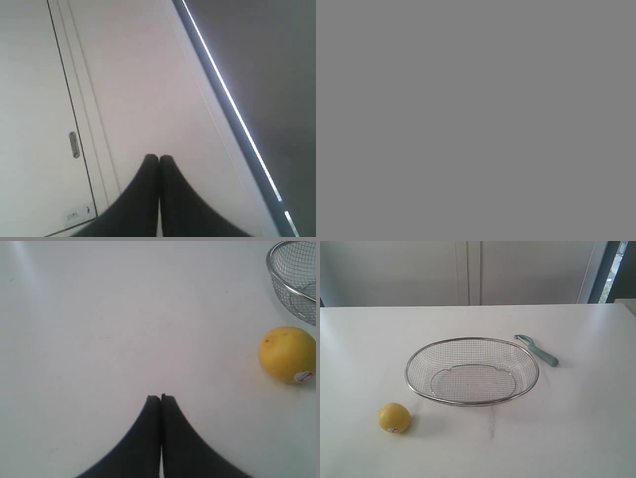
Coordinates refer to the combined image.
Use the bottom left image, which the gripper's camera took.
- how far do I still have to push forward to be even with the lemon at (288, 353)
Report lengths in cm.
- around 11.3 cm
